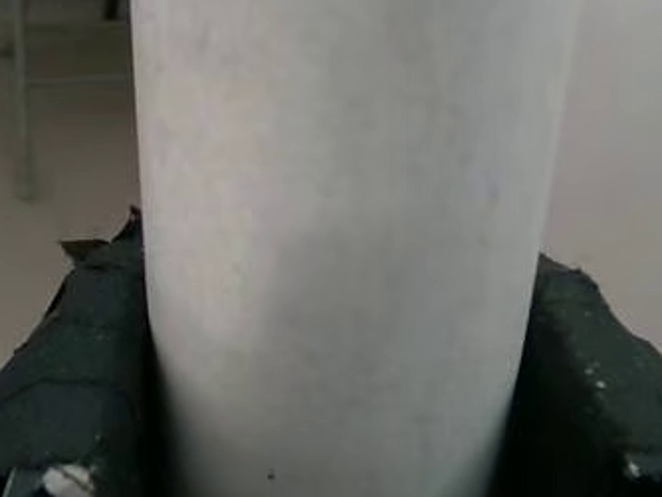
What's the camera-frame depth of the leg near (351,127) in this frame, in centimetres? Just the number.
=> 5.6
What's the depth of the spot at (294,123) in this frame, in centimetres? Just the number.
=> 5.6
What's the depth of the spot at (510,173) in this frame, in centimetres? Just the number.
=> 6.1
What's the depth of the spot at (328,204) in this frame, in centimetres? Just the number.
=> 5.8
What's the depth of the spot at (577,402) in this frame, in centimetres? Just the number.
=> 6.8
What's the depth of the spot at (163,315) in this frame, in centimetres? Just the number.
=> 7.0
